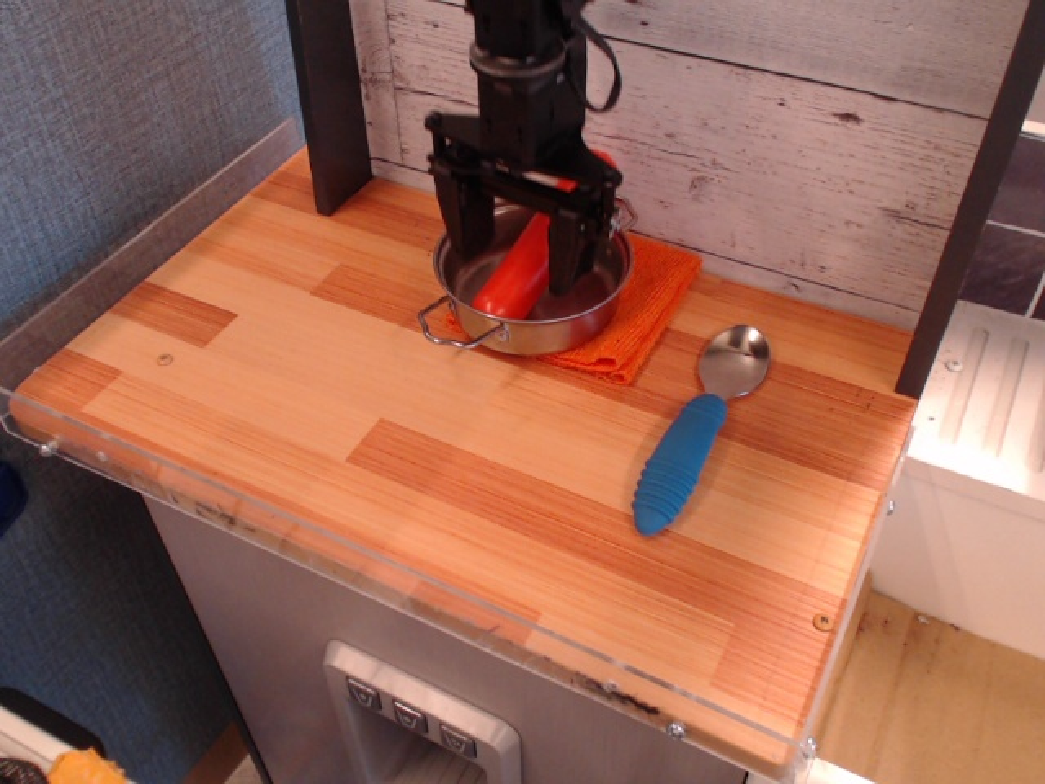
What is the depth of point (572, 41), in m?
0.42
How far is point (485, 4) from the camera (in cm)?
39.1
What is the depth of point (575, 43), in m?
0.42
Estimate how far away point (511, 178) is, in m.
0.46
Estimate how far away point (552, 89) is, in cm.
42.1
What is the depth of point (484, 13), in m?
0.39
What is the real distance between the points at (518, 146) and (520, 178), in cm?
2.9
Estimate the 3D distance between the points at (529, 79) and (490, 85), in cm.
2.3
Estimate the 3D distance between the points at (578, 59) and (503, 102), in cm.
4.1
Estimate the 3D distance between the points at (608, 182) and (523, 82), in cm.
5.5
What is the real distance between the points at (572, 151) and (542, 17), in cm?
6.4
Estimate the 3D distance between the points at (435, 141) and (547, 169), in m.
0.07
